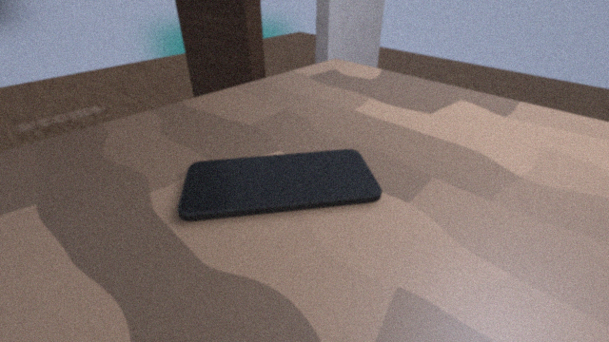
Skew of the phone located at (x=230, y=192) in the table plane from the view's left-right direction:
9°
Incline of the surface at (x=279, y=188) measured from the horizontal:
0°
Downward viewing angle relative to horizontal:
33°
